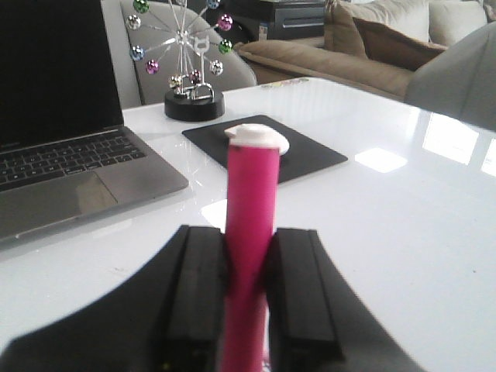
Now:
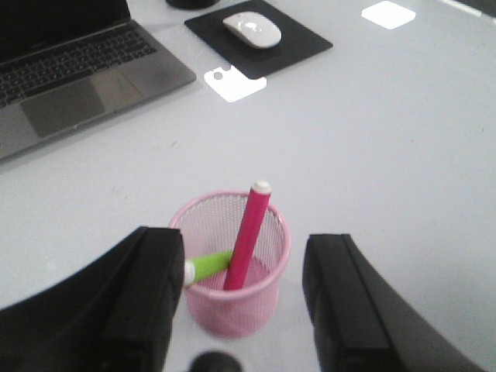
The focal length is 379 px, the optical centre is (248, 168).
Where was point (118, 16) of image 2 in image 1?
[109, 123]
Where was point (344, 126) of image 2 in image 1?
[377, 248]
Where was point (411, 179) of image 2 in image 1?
[487, 327]
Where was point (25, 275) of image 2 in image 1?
out of view
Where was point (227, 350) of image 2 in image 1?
out of view
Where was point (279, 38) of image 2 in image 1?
[287, 148]
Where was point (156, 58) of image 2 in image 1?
[143, 163]
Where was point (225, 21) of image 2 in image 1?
[226, 131]
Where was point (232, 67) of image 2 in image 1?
hidden
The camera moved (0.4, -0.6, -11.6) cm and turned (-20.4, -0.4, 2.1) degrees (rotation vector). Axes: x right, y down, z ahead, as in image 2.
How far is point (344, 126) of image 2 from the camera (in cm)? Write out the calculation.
In image 1: (377, 248)
Lens distortion: small
With the camera's turn undone = (377, 248) rotated by (20.4, 0.4, -2.1) degrees = (379, 107)
Parallax in x = 379 - 344 = 35 px
Pixels from centre = 379 - 248 = 131 px
Depth = (focal length · move right - pixels from centre · move ahead) / parallax = (379 · 0.4 - 131 · (-11.6)) / 35 = (151.6 - (-1519.6)) / 35 = 1671.2 / 35 = 47.7 cm
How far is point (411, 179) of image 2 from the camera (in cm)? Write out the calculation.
In image 1: (487, 327)
Lens distortion: small
With the camera's turn undone = (487, 327) rotated by (20.4, 0.4, -2.1) degrees = (476, 176)
Parallax in x = 476 - 411 = 65 px
Pixels from centre = 476 - 248 = 228 px
Depth = (focal length · move right - pixels from centre · move ahead) / parallax = (379 · 0.4 - 228 · (-11.6)) / 65 = (151.6 - (-2644.8)) / 65 = 2796.4 / 65 = 43.0 cm
